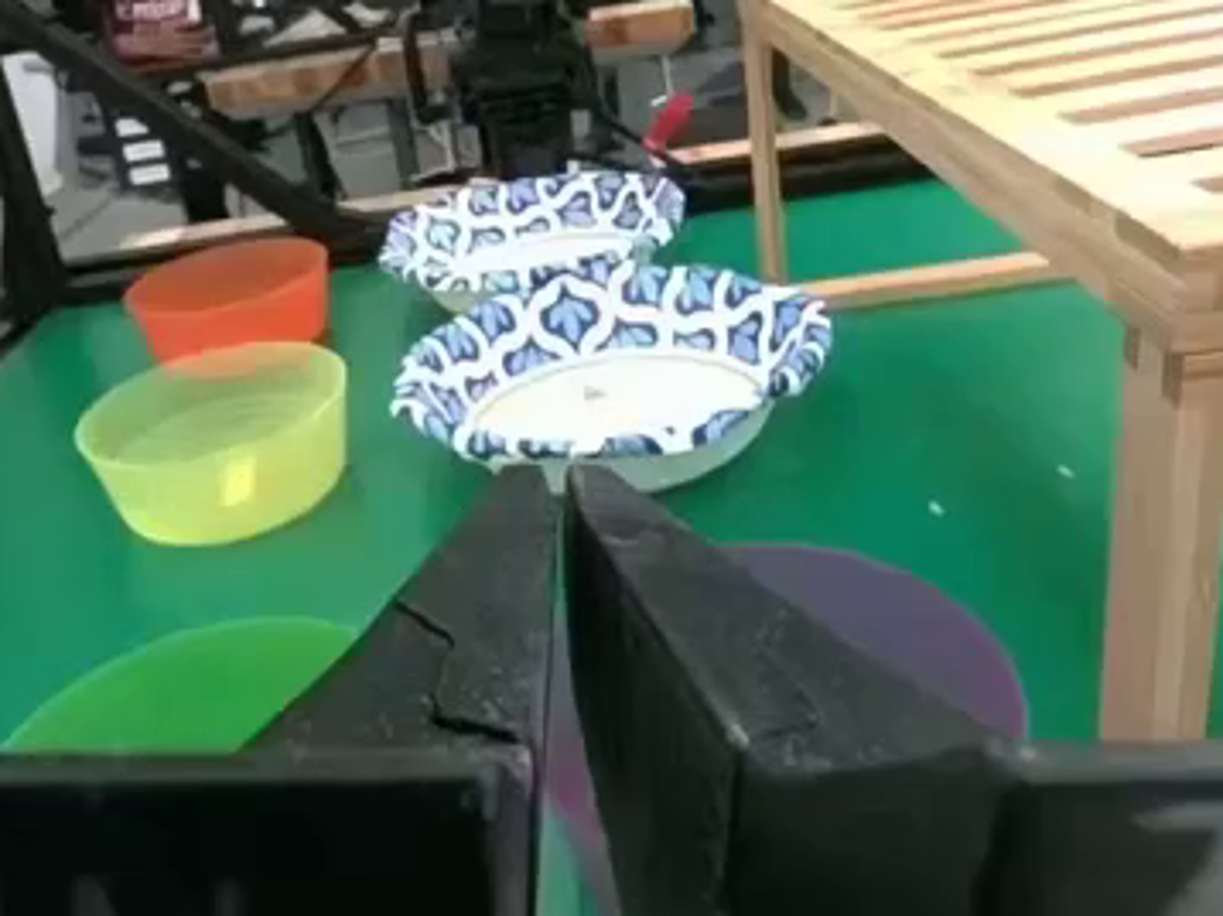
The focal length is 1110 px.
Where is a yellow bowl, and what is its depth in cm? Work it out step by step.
Location: (196, 490)
Edge pixels: (101, 481), (344, 411)
Span in the image = sqrt((344 - 101)**2 + (481 - 411)**2) = 253 px
True span ~ 10.7 cm
Depth = focal length * true span / span in the image = 1110 * 10.7 / 253 = 46.9 cm
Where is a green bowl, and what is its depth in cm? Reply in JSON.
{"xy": [182, 698], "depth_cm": 33.0}
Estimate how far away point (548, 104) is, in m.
0.706
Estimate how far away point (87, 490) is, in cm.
55.0
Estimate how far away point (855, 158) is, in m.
0.798
